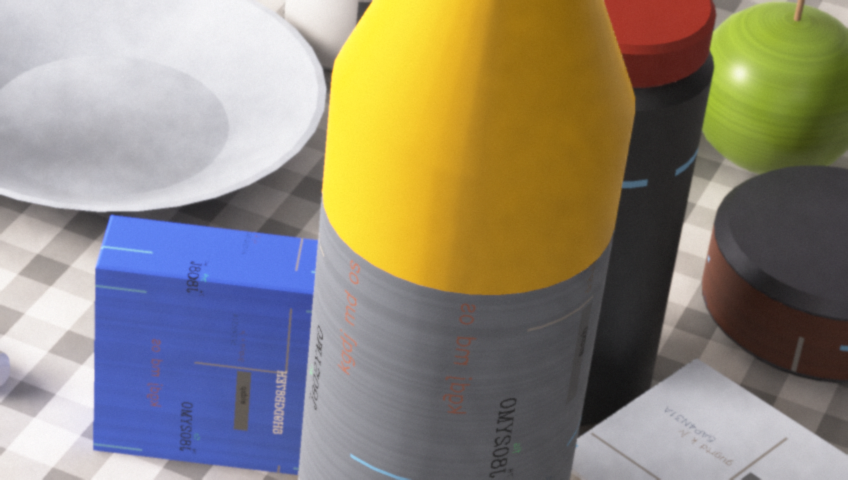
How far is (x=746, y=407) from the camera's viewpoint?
0.756m

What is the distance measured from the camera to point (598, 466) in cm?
72.8

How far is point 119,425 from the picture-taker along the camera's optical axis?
74.6 centimetres

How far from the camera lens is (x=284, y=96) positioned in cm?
89.0

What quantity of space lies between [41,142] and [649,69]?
27.1 centimetres

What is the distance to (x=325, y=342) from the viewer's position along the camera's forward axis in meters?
0.630

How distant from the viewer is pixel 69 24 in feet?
3.030

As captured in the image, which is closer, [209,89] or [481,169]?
[481,169]

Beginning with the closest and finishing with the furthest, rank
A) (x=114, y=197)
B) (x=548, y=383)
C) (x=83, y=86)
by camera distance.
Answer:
(x=548, y=383), (x=114, y=197), (x=83, y=86)

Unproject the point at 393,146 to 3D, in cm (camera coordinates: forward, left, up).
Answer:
(57.5, 0.7, 2.2)

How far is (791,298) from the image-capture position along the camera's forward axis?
795 mm

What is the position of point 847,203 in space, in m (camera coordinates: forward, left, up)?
(0.836, -0.147, 0.013)

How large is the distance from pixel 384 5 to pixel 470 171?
46 mm

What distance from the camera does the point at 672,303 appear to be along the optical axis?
2.754ft

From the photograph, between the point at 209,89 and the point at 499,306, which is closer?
the point at 499,306

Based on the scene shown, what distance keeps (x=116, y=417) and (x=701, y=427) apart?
181 mm

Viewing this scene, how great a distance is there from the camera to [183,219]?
851 millimetres

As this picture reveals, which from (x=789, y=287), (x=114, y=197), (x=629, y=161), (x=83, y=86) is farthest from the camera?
(x=83, y=86)

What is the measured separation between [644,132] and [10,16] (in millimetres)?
310

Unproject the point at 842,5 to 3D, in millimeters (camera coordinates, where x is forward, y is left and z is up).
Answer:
(1009, -175, 98)

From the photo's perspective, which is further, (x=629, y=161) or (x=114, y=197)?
(x=114, y=197)

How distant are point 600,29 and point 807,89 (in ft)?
0.986

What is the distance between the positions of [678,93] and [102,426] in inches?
8.08
